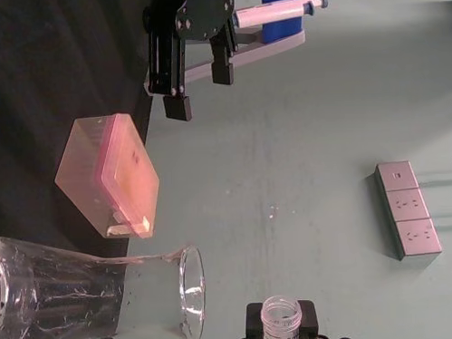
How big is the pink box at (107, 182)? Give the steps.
True size: about 12.9 cm
Opposite edges: (107, 116), (107, 237)
Apparent size = 237 - 116 = 121 px
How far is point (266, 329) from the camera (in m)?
0.145
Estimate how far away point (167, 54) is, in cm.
23.5
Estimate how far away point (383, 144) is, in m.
0.983
